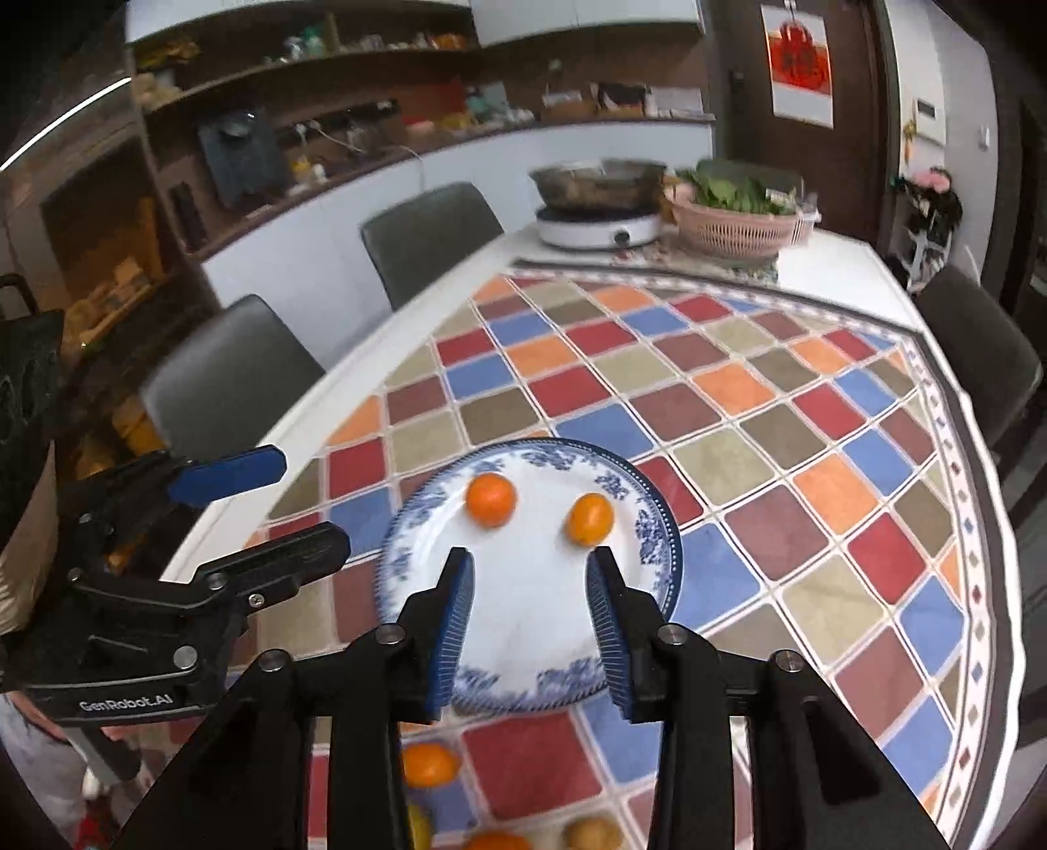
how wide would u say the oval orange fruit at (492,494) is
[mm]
38 mm
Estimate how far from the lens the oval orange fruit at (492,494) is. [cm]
29 cm
